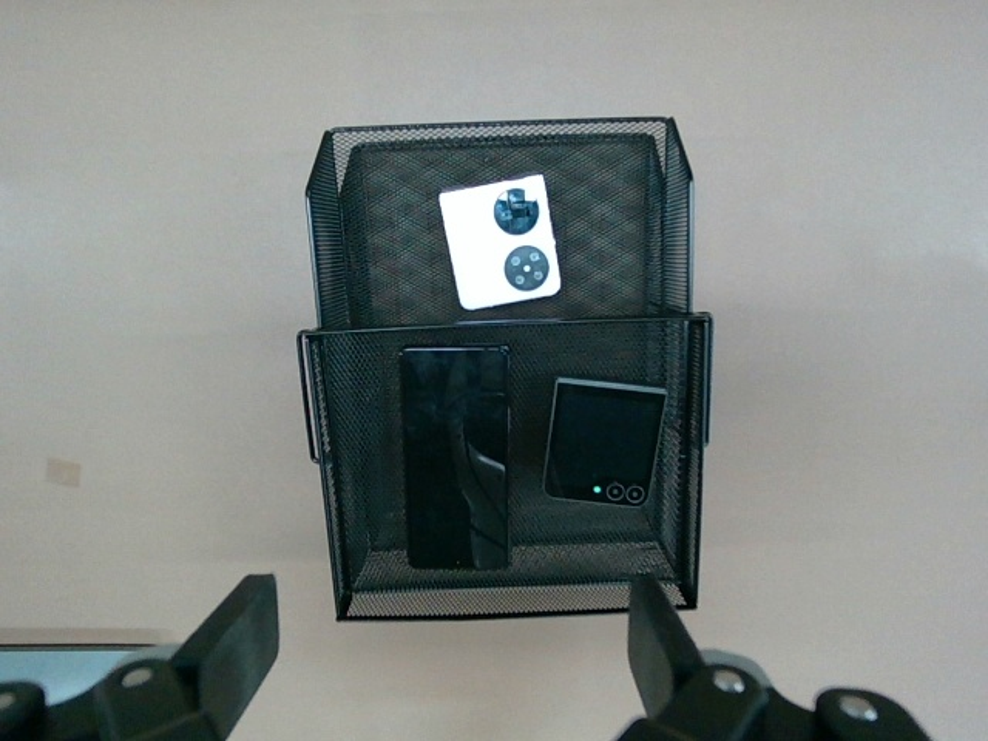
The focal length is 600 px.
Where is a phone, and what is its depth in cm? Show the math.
Pixel: (454, 386)
Endpoints: (454, 348), (454, 568)
Span in pixels = 568 - 348 = 220 px
True span ≈ 15.4 cm
Depth = focal length * true span / span in pixels = 600 * 15.4 / 220 = 42.0 cm
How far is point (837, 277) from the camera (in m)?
0.514
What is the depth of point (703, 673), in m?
0.107
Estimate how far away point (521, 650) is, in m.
0.582
